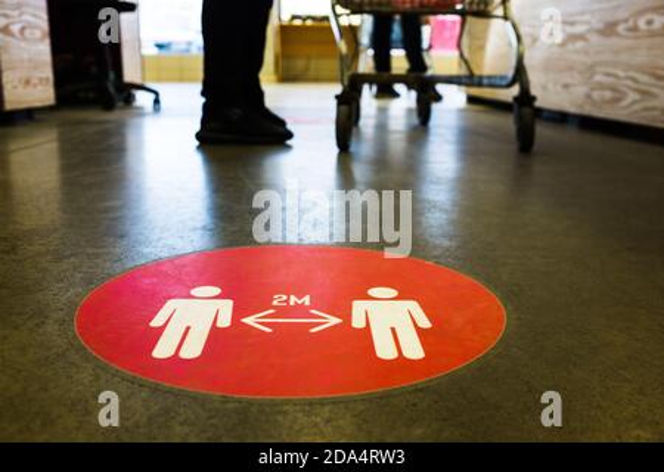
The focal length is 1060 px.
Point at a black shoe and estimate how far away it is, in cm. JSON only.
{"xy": [241, 129], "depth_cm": 309.2}
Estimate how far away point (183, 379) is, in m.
1.523
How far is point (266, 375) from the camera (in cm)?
153.2
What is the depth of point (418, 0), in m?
3.077
